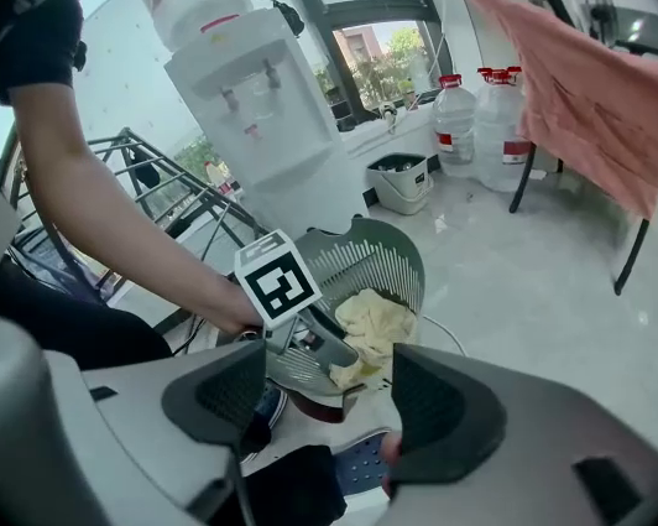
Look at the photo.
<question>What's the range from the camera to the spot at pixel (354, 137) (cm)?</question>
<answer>~76.2 cm.</answer>
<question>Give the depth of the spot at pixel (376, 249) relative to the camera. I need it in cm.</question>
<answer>~44.0 cm.</answer>
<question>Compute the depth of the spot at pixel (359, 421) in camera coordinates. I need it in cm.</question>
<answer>~38.6 cm.</answer>
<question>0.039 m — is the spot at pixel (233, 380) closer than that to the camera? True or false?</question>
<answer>False.</answer>
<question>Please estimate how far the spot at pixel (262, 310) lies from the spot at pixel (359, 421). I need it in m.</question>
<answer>~0.421 m.</answer>
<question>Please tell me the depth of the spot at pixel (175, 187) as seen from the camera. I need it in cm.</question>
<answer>~78.8 cm.</answer>
